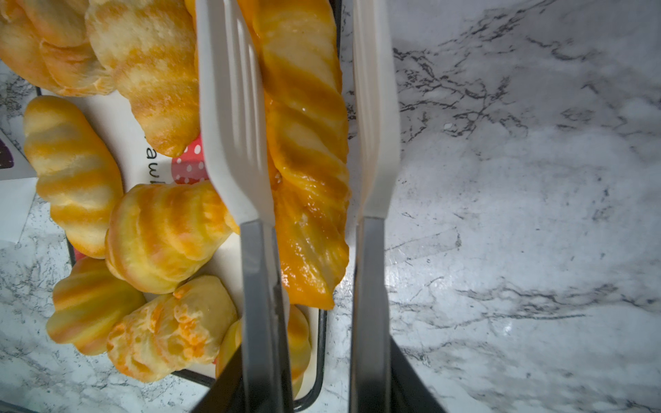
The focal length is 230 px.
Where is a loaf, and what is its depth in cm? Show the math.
Position in the image: (170, 222)
Edge pixels: (129, 191), (197, 269)
Apparent size = √((197 - 129)² + (269 - 191)²) = 103 px
Actual size ≈ 7.4 cm
Depth = focal length · actual size / apparent size = 230 · 7.4 / 103 = 16.5 cm
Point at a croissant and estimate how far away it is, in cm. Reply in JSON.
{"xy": [67, 154], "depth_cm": 18.3}
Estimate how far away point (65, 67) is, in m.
0.158
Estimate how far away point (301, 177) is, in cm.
11.1
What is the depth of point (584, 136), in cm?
12.5
